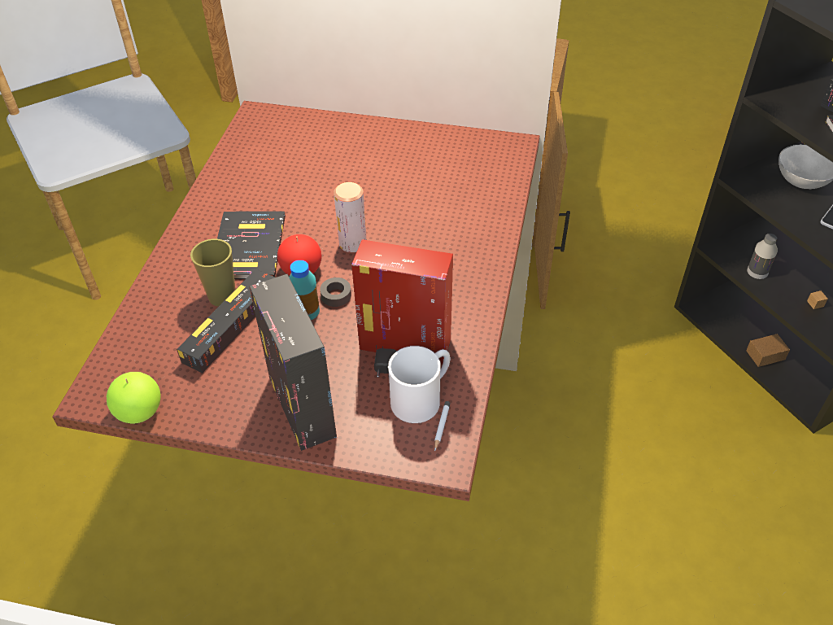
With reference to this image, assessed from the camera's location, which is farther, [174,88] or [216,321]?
[174,88]

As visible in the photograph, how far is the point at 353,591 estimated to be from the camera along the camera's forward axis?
2.05 metres

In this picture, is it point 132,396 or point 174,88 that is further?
point 174,88

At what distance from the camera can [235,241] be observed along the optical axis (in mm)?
1647

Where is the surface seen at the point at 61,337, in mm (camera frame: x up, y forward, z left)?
(-74, 2594, 1066)

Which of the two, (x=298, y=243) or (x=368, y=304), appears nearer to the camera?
(x=368, y=304)

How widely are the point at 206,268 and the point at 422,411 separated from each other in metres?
0.45

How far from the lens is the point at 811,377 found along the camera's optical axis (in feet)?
8.01

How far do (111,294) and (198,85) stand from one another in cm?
117.0

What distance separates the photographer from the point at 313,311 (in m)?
1.51

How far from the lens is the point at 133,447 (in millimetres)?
2325

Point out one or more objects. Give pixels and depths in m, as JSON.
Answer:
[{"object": "pen", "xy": [442, 424], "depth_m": 1.361}, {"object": "can", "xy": [350, 216], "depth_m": 1.565}]

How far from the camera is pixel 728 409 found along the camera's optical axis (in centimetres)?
238.8

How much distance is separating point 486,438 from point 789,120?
1.09 metres

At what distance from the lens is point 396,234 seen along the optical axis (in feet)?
5.49

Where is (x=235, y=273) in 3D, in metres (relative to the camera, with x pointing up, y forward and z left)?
(0.071, 1.588, 0.332)

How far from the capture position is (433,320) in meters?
1.38

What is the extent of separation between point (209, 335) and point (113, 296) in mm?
1392
